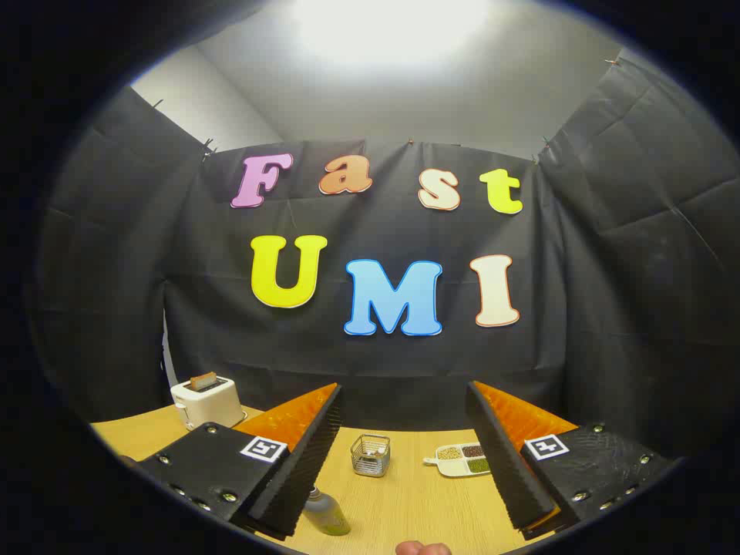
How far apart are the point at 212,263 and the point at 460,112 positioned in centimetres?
192.0

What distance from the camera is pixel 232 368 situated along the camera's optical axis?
80.2cm

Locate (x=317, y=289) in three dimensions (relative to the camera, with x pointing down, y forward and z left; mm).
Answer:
(45, 845, 180)

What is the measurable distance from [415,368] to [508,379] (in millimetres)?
327

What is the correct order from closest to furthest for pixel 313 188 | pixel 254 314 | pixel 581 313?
pixel 581 313
pixel 254 314
pixel 313 188

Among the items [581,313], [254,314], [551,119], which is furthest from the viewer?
[551,119]

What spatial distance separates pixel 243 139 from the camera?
5.494 ft

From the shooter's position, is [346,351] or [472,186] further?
[472,186]

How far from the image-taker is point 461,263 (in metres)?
0.822

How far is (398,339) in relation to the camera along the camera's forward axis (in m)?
0.778

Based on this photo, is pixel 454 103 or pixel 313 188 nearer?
pixel 313 188

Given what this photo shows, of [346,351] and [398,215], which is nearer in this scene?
[346,351]

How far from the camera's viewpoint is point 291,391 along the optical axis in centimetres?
76.6

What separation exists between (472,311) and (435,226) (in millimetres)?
367

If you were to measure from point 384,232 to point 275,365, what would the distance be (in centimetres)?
65.9

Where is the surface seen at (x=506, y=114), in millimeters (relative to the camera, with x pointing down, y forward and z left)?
(-1378, 1244, -901)

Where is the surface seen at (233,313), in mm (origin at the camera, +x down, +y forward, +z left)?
(146, 853, 521)

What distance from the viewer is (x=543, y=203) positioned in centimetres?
84.1

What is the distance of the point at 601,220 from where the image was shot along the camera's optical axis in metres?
0.529

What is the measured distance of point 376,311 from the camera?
0.806 m

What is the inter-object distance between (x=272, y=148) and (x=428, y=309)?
113.7cm

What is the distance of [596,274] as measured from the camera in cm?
56.8

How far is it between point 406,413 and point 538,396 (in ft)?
1.569
